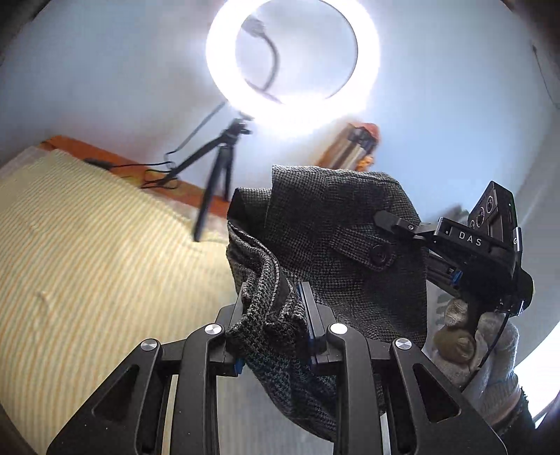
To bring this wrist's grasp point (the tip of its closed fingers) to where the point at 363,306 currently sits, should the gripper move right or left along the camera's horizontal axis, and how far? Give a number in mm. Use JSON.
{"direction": "right", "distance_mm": 70}

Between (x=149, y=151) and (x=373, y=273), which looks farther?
(x=149, y=151)

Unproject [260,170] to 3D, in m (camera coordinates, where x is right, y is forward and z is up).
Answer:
(-0.034, 0.419, 0.122)

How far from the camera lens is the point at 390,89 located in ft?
1.028

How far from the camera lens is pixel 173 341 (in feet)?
0.589

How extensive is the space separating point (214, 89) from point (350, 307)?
383 millimetres

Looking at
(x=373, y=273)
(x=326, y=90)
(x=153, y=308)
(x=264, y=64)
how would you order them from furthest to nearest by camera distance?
1. (x=326, y=90)
2. (x=264, y=64)
3. (x=153, y=308)
4. (x=373, y=273)

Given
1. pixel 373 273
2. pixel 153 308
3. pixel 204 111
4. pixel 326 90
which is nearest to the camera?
pixel 373 273

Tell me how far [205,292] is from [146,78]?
1.258ft

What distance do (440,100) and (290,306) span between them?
55.4 centimetres

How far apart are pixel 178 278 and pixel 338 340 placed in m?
0.231

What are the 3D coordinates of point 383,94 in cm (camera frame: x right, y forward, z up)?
(20.8, 32.2, 26.8)

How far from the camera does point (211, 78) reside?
0.292 m

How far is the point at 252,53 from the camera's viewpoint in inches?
8.62

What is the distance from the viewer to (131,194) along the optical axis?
0.950 ft

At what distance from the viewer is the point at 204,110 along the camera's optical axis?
12.95 inches

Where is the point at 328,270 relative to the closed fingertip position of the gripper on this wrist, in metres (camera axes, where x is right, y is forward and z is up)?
(0.042, 0.043, 0.002)

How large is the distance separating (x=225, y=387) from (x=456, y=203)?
813 millimetres

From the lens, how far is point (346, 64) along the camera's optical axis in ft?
0.821

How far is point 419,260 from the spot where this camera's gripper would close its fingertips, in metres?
0.131

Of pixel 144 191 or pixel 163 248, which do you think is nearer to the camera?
pixel 163 248

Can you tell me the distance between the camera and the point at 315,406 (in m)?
0.089

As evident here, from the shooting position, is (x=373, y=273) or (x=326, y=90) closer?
(x=373, y=273)

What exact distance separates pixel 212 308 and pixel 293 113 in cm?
29.3

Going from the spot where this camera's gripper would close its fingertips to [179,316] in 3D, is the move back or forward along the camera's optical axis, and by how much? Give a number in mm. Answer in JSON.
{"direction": "forward", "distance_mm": 77}

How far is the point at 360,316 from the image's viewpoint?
5.95 inches

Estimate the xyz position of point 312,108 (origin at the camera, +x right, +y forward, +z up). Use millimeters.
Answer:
(53, 290, 189)
